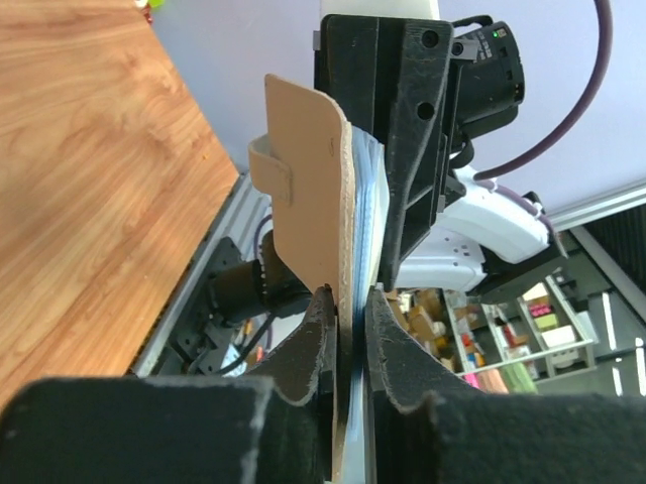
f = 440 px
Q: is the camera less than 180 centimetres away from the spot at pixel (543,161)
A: yes
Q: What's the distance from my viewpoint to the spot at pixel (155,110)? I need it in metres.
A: I'd estimate 0.549 metres.
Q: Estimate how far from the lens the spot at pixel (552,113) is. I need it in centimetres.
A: That's 67.2 centimetres.
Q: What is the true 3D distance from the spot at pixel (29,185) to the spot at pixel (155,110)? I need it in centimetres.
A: It comes to 23.6 centimetres.
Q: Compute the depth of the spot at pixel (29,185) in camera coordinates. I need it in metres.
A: I'd estimate 0.345 metres.
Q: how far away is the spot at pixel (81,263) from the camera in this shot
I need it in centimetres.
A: The depth is 36.4 centimetres.
